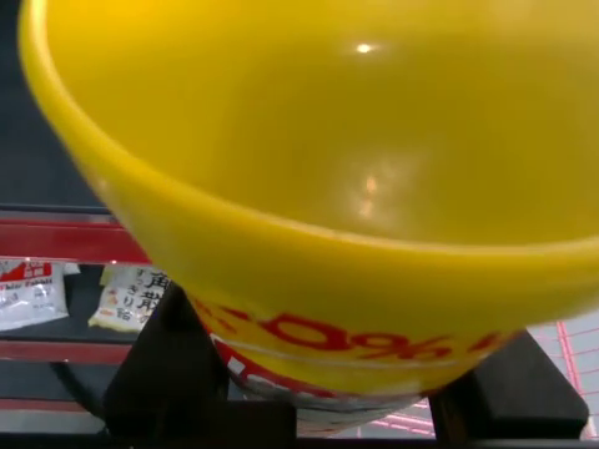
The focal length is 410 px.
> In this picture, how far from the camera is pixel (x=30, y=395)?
38.9 inches.
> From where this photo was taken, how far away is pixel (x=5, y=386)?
39.1 inches.
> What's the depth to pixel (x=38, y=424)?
40.6 inches.
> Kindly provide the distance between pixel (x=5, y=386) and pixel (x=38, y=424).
5.3 inches.
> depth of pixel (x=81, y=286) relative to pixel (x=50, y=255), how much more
15.2 inches.
